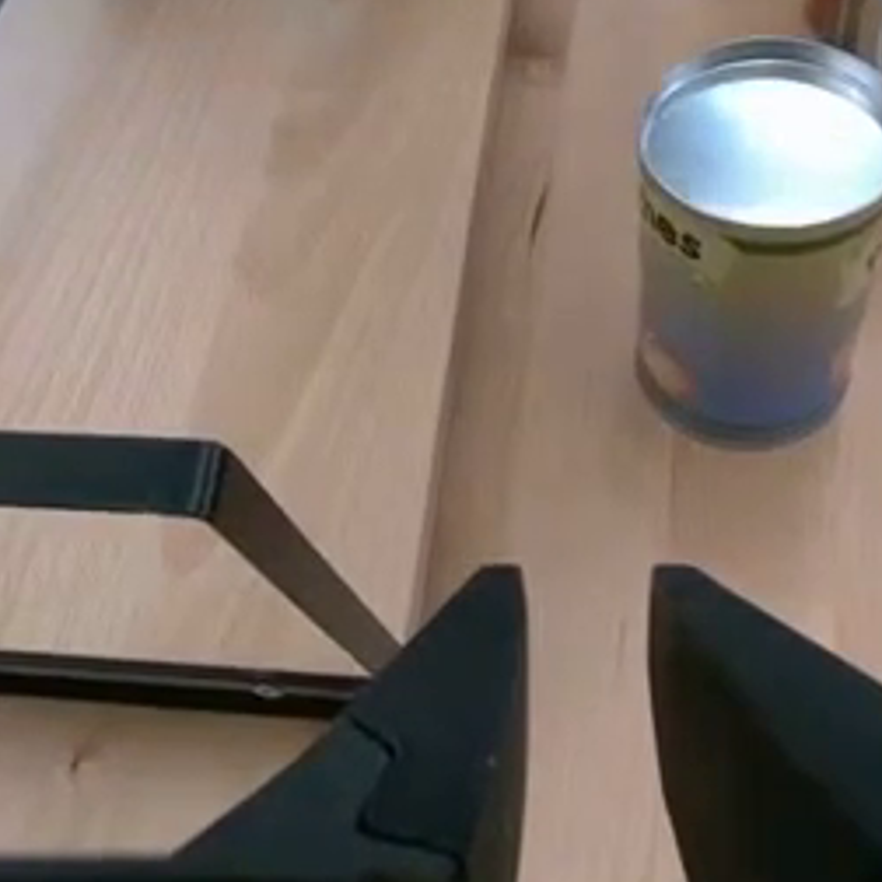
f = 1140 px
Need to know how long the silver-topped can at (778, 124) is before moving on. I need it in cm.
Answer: My estimate is 11.4 cm.
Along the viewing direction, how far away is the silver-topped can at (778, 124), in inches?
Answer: Looks like 11.3 in.
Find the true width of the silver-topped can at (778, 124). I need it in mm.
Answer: Just about 61 mm.
